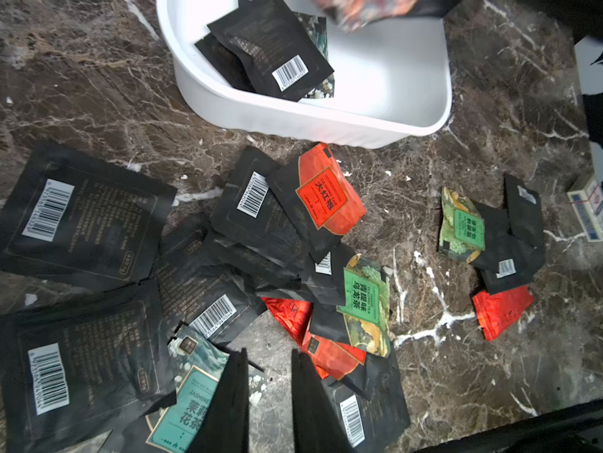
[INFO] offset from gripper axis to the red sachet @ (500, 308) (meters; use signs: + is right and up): [0.269, -0.139]
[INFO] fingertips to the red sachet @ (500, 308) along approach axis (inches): 6.5
